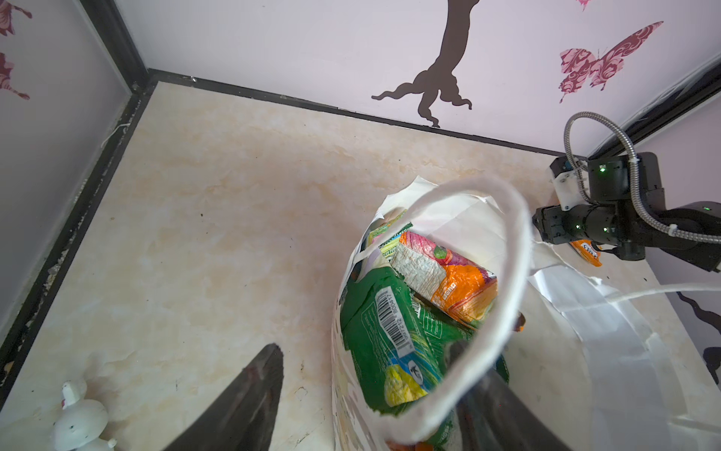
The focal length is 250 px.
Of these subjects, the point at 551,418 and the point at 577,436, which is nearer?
the point at 577,436

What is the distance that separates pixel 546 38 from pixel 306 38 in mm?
478

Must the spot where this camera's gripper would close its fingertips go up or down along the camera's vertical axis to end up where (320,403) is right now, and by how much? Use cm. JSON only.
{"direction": "down", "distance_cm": 17.0}

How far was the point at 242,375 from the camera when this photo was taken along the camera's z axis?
0.248 ft

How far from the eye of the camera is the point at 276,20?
1.463 feet

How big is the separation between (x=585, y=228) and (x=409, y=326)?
449 mm

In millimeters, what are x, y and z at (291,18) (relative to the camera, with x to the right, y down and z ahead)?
(-127, -328, 445)

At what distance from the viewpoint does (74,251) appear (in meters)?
0.328

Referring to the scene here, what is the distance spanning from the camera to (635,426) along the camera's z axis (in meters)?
0.164

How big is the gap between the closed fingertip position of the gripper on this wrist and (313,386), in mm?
284

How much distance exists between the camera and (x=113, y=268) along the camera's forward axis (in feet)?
1.074

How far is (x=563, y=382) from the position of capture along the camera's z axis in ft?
0.702

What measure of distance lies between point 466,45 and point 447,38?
0.046 metres

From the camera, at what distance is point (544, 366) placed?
23.3 cm

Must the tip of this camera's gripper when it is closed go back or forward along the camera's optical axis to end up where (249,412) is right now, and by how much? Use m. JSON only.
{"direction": "back", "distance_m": 0.024}

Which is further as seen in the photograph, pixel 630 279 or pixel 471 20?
pixel 630 279

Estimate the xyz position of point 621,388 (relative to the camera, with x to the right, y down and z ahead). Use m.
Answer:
(0.184, 0.115, 0.179)

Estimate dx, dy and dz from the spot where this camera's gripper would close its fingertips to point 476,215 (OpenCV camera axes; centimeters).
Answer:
(9.4, -5.1, 11.3)

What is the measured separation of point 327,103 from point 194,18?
0.269 meters

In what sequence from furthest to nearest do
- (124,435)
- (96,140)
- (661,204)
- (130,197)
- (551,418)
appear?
1. (96,140)
2. (130,197)
3. (661,204)
4. (124,435)
5. (551,418)

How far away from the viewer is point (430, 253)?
22.0cm

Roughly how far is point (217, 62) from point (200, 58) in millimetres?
29

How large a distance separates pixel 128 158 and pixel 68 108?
9.6 centimetres

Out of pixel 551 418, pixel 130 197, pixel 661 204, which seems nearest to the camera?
pixel 551 418

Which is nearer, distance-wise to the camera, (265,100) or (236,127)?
(236,127)

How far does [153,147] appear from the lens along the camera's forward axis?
0.415m

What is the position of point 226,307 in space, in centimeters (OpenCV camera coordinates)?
(-18.5, 11.4, 33.9)
